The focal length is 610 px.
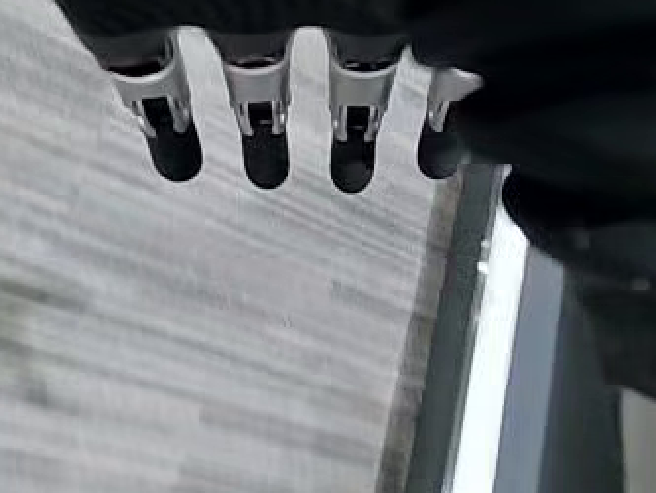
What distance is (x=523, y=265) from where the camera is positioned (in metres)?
0.688

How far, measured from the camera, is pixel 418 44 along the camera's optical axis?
0.069 meters

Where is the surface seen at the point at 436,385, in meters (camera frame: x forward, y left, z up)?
(0.720, -0.130, -0.165)

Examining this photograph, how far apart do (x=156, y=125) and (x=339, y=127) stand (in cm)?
4.9

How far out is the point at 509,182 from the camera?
7.2 cm

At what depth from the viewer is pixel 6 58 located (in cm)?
64.2

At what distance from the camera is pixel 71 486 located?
59.3 cm

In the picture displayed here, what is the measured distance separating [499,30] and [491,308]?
631 millimetres

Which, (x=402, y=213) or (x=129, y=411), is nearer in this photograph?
(x=129, y=411)

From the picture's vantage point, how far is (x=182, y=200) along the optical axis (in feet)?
2.286

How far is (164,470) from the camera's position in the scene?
0.634 m

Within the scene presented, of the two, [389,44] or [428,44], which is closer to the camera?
[428,44]

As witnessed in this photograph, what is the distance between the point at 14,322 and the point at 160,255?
15.4 centimetres

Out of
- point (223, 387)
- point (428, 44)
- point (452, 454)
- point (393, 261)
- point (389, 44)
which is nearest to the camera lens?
point (428, 44)

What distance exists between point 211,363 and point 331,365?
149 millimetres

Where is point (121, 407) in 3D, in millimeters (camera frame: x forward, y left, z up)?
(626, 208, -163)

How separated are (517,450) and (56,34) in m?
0.661

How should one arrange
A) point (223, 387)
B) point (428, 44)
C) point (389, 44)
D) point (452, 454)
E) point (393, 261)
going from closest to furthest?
point (428, 44), point (389, 44), point (452, 454), point (223, 387), point (393, 261)

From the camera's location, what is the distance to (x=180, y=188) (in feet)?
2.291

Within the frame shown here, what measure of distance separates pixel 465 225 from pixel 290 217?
9.02 inches

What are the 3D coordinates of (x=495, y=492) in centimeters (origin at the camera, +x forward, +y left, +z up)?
(62.5, -17.4, -25.4)

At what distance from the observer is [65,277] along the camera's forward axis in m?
0.627

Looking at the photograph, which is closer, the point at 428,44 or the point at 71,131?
the point at 428,44
